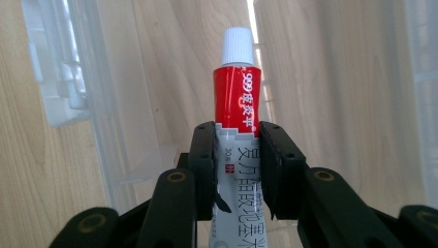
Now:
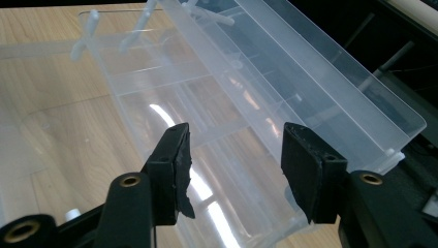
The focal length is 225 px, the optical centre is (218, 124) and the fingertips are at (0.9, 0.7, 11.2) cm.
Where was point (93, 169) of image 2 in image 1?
[214, 16]
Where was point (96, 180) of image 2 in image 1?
[215, 34]
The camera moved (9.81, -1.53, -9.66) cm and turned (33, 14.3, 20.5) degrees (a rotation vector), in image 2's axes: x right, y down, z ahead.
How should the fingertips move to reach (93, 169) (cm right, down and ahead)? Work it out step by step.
Same point in image 1: (214, 16)
Lens distortion: small
With the camera's turn undone = (214, 16) rotated by (-33, -14.3, -20.5) degrees = (145, 167)
Shift in x = 145 - 93 = 52 px
Pixels from centre = 145 - 218 = -73 px
Depth = (focal length · move right - pixels from centre · move ahead) / shift = (225 · 9.81 - (-73) · (-9.66)) / 52 = (2207.25 - 705.18) / 52 = 1502.07 / 52 = 28.9 cm
Right of the camera ≈ -16.2 cm
Down from the camera ≈ 5.9 cm
Offset = (right, down, depth) - fingertips = (-16.2, 5.9, 28.9) - (0.9, 0.7, 11.2) = (-17.1, 5.2, 17.7) cm
Between the fingers? no
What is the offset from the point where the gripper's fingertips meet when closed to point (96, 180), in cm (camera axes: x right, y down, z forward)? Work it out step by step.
Same point in image 1: (215, 34)
Lens distortion: small
With the camera's turn undone = (215, 34) rotated by (-33, -14.3, -20.5) degrees = (150, 183)
Shift in x = 150 - 96 = 54 px
Pixels from centre = 150 - 218 = -68 px
Depth = (focal length · move right - pixels from centre · move ahead) / shift = (225 · 9.81 - (-68) · (-9.66)) / 54 = (2207.25 - 656.88) / 54 = 1550.37 / 54 = 28.7 cm
Right of the camera = (x - centre x) · depth / focal length = (96 - 218) · 28.7 / 225 = -15.6 cm
Down from the camera = (y - centre y) · depth / focal length = (180 - 124) · 28.7 / 225 = 7.1 cm
Offset = (right, down, depth) - fingertips = (-15.6, 7.1, 28.7) - (0.9, 0.7, 11.2) = (-16.5, 6.4, 17.5) cm
Between the fingers? no
